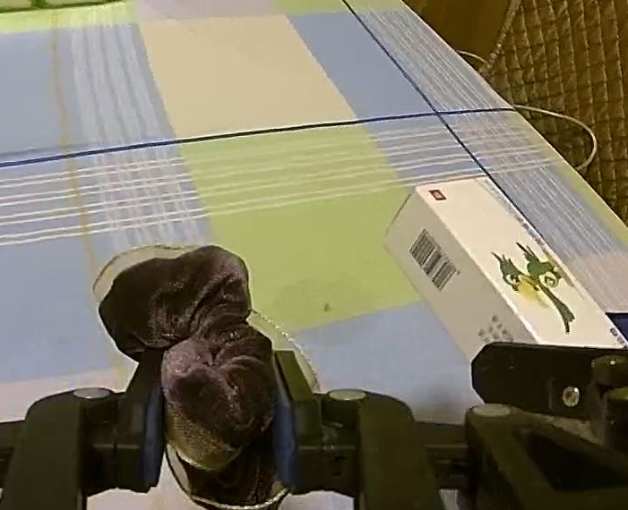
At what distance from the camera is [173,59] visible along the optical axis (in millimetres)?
530

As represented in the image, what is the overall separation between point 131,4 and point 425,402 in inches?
17.87

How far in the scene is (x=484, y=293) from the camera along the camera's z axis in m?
0.193

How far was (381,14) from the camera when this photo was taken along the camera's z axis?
66.3 centimetres

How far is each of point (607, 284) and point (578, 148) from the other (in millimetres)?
603

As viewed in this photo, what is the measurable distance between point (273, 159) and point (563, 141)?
696 mm

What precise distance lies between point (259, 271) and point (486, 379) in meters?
0.223

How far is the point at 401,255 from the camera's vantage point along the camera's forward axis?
0.220 m

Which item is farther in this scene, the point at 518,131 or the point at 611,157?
the point at 611,157

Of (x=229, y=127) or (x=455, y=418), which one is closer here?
(x=455, y=418)

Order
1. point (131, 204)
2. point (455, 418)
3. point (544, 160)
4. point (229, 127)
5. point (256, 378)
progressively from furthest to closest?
point (544, 160), point (229, 127), point (131, 204), point (455, 418), point (256, 378)

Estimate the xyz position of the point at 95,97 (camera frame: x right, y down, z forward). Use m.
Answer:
(-0.163, -0.118, 0.474)

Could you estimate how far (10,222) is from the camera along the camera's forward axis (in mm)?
375

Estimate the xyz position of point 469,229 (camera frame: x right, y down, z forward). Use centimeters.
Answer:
(4.9, -0.7, 20.5)

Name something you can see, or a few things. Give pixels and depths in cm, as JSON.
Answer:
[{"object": "table", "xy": [240, 101], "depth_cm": 50.5}]

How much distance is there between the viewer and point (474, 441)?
93mm

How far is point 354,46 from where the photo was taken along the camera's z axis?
601mm

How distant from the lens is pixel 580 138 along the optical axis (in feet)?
3.189
